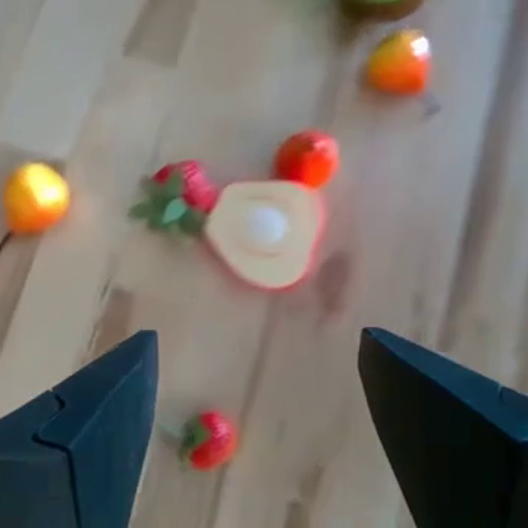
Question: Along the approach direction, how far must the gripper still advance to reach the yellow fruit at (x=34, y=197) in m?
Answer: About 0.125m

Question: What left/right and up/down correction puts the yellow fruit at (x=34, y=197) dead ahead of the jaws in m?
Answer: Left by 0.100m / up by 0.006m

